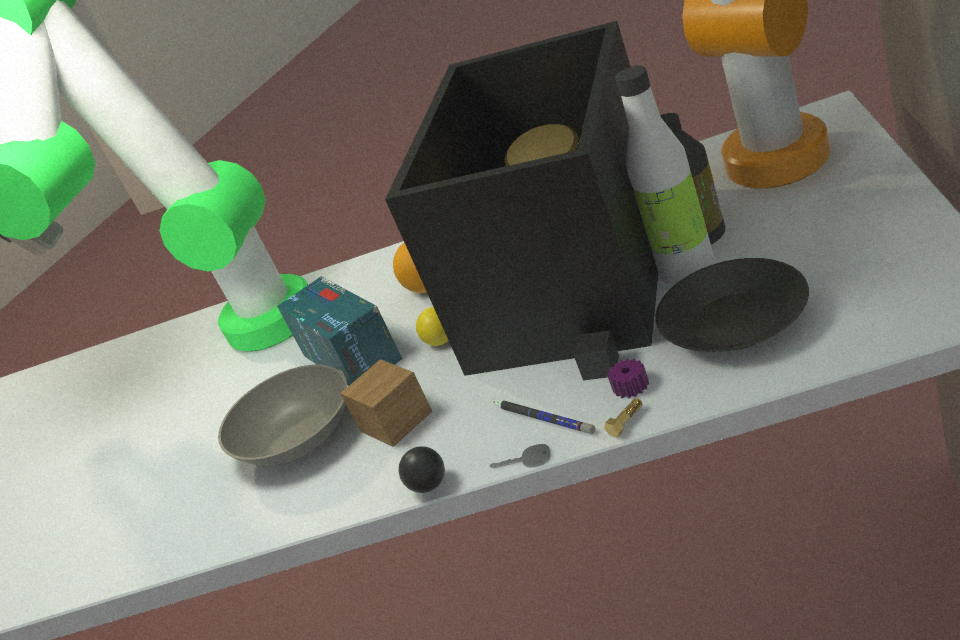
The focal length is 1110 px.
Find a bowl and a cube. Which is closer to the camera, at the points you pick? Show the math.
Bowl: at (284, 416), depth ≈ 120.6 cm
Cube: at (595, 354), depth ≈ 106.1 cm
Depths: 106.1 < 120.6
Answer: cube
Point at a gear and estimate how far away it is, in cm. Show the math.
Pixel: (628, 378)
Opposite edges: (622, 361), (634, 396)
Size in pixels = √((634 − 622)² + (396 − 361)²) = 37 px
Physical size ≈ 3.6 cm
Depth = focal length × physical size / size in pixels = 1110 × 3.6 / 37 = 108.0 cm
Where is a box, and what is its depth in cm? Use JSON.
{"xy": [338, 329], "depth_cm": 117.4}
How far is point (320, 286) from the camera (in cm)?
126.6
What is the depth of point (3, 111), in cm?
113.6
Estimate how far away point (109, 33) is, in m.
3.917
